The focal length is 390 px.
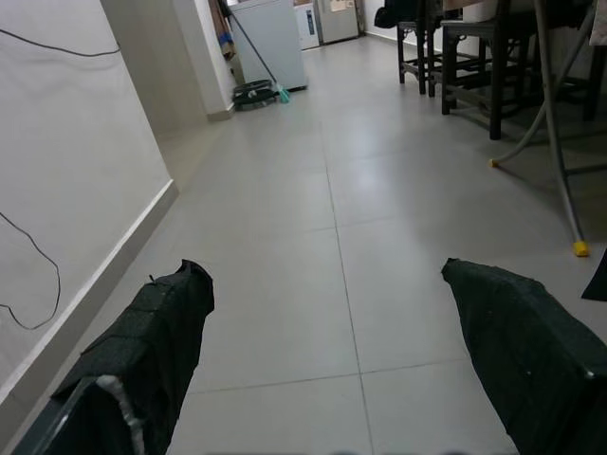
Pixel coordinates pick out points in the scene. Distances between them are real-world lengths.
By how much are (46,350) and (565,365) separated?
3.362 feet

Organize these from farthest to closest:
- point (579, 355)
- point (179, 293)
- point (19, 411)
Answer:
point (19, 411), point (179, 293), point (579, 355)

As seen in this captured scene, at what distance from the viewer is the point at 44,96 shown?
0.945 metres

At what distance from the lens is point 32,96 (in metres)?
0.906

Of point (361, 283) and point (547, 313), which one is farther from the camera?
point (361, 283)

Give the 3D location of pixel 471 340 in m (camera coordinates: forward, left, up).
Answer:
(0.093, -0.040, -0.028)

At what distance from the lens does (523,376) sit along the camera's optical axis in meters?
0.073

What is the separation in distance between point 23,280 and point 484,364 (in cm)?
97.8

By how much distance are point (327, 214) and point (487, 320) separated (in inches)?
45.04

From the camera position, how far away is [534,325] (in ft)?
0.230

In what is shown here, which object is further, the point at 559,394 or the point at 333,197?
the point at 333,197

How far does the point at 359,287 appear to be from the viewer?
2.987 feet

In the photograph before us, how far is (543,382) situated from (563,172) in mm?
1020

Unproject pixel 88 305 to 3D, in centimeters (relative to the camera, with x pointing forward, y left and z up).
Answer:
(99.3, 55.8, -20.4)

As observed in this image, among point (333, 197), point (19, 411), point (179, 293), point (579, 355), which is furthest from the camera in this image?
point (333, 197)

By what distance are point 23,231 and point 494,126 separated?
146.3 cm

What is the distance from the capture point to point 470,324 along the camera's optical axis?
0.305ft

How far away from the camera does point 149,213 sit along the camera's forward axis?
1.365 meters

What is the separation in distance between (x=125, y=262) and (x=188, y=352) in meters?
1.220

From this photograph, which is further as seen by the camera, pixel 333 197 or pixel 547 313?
pixel 333 197

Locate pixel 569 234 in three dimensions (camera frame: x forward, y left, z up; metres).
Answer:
(0.915, -0.624, -0.019)

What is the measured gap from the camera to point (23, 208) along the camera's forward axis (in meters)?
0.838

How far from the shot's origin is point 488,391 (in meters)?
0.085
